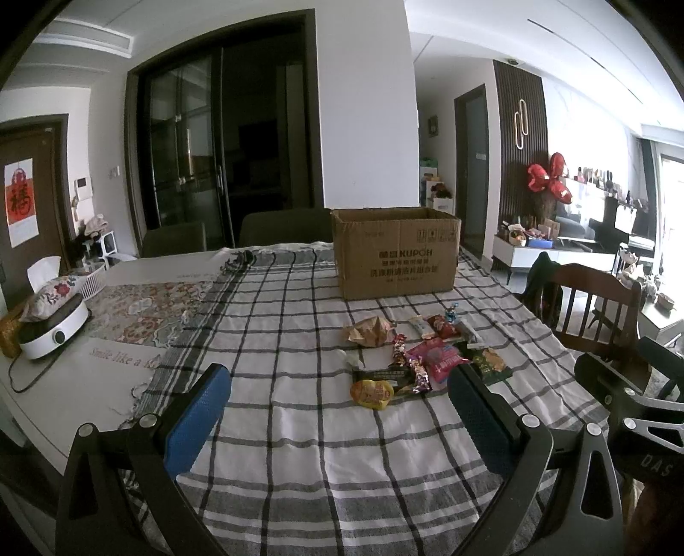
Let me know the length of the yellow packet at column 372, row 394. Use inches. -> Around 1.9 in.
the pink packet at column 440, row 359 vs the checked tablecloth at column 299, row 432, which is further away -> The pink packet.
